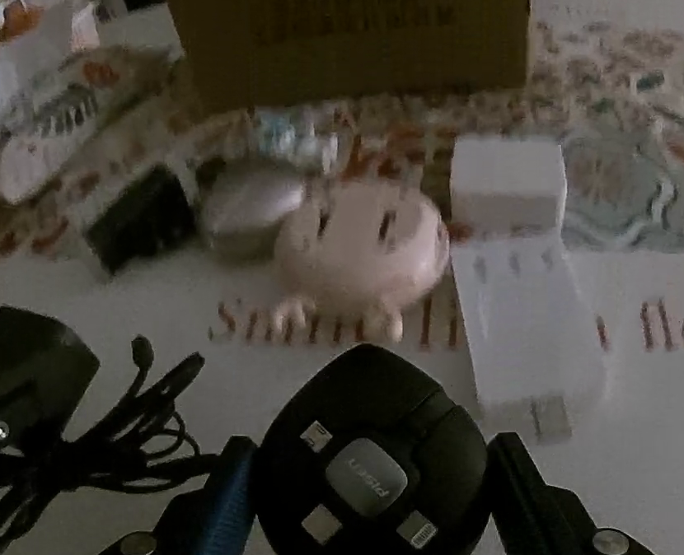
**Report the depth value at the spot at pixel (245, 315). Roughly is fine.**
23 centimetres.

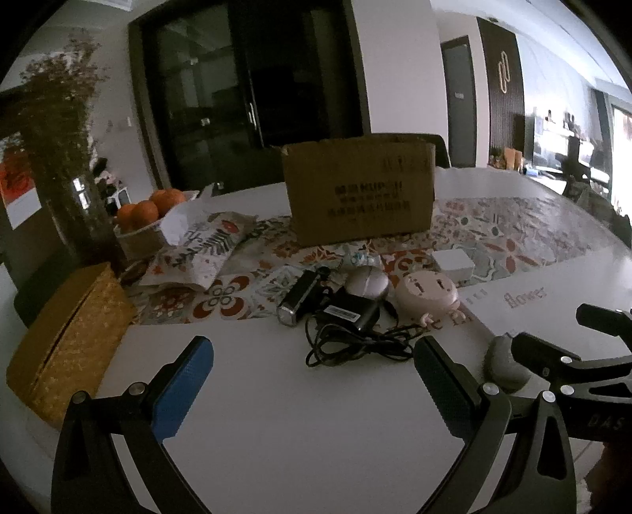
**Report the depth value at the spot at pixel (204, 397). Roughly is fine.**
20 centimetres.

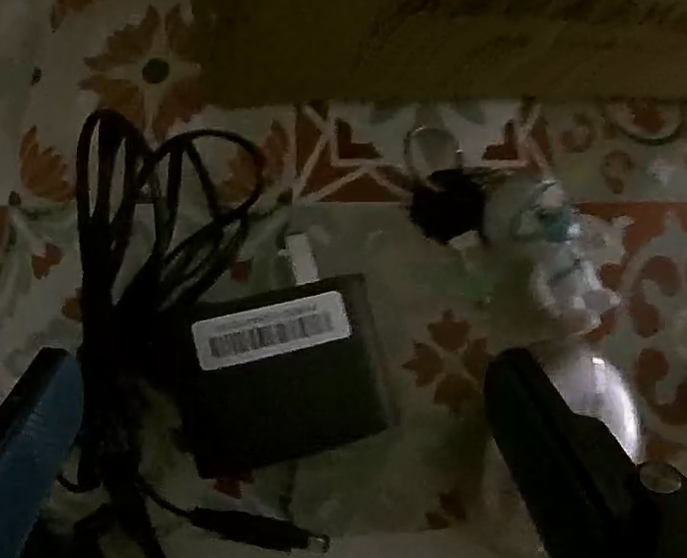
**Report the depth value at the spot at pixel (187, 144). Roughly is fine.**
18 centimetres.

